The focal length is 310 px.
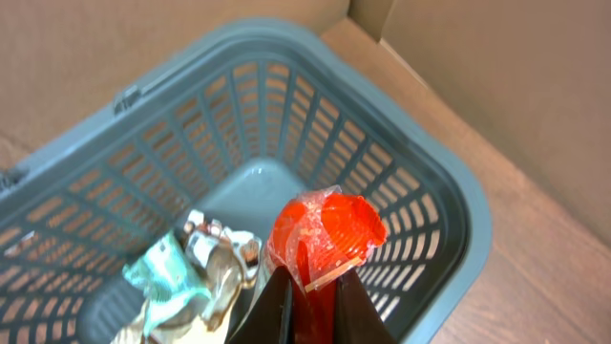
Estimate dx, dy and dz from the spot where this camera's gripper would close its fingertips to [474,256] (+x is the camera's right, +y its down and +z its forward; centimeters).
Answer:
(12.9, 3.0, 14.0)

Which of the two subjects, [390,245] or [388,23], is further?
[388,23]

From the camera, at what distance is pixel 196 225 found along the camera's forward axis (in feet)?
1.474

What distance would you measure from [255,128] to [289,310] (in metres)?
0.359

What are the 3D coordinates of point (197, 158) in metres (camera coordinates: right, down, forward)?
(-0.134, -0.018, 0.376)

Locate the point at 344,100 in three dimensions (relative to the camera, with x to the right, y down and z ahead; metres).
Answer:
(0.035, -0.069, 0.297)

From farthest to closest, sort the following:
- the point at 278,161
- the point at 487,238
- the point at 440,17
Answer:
the point at 440,17 → the point at 278,161 → the point at 487,238

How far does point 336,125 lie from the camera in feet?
1.068

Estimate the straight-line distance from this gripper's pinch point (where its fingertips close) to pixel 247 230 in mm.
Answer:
386

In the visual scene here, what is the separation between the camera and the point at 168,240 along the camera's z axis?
1.342 ft

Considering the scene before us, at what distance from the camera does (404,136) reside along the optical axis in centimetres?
27.5

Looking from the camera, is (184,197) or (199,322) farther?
(184,197)

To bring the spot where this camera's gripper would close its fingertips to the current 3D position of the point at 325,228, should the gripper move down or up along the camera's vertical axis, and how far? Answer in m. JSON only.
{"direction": "up", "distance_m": 0.018}

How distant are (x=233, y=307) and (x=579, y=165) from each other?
23.50 inches

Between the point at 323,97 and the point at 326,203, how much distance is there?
23.4cm

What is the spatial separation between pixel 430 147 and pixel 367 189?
11.2 centimetres

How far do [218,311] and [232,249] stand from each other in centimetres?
7.4

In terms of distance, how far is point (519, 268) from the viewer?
1.748ft

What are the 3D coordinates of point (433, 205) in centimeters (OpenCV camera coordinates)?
(12.0, 3.1, 29.4)

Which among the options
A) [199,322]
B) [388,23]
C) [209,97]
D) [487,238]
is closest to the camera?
[487,238]

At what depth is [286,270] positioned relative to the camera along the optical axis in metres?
0.086

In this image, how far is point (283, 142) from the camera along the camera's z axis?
44.3cm

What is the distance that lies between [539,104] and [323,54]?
432mm

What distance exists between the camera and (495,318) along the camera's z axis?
0.498m

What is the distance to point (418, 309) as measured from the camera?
0.226 meters

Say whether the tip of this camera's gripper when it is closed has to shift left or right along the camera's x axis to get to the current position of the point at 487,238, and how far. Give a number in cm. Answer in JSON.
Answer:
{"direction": "right", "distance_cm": 14.2}

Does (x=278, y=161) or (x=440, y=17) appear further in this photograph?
(x=440, y=17)
